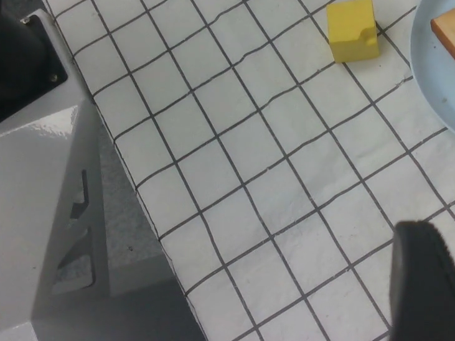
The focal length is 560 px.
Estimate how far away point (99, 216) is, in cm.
57.5
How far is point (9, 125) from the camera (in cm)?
50.4
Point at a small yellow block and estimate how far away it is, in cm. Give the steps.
Location: (351, 15)
Opposite edges: (347, 1), (356, 60)
Apparent size = √((356 − 347)² + (60 − 1)²) = 60 px
True size ≈ 4.6 cm
Depth = focal length × true size ÷ apparent size = 560 × 4.6 ÷ 60 = 42.9 cm
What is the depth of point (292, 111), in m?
0.449
